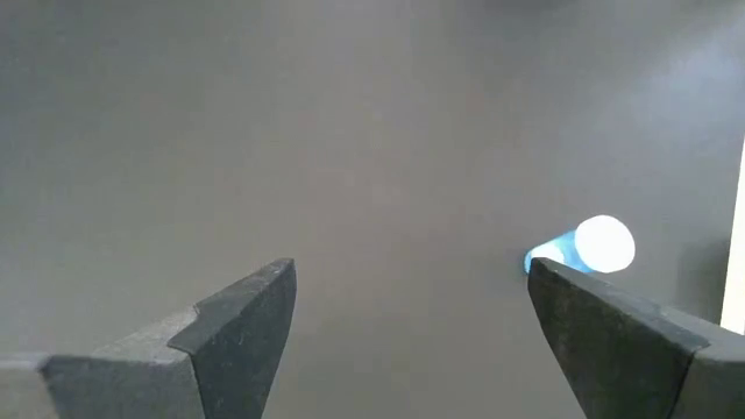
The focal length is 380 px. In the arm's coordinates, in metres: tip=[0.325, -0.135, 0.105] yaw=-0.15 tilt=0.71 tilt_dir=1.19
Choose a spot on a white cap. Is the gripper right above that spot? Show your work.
White cap: pixel (603, 239)
Going straight down, the gripper lands at: (355, 311)
Gap right in the picture ~ 0.113 m
Gap up in the picture ~ 0.029 m
Picture right, in the arm's axes = (cos(yaw), sin(yaw)) = (cos(-0.15), sin(-0.15)) = (0.989, -0.149)
Picture up, in the arm's axes = (-sin(yaw), cos(yaw)) = (0.149, 0.989)
Move = gap right * picture right + gap up * picture up = 0.113 * (0.989, -0.149) + 0.029 * (0.149, 0.989) = (0.116, 0.012) m
New position = tip + move = (0.325, -0.135) + (0.116, 0.012) = (0.441, -0.123) m
Distance to move = sqrt(0.116**2 + 0.012**2) = 0.117 m
Lined up (within 0.02 m)? 0.117 >= 0.02, so no
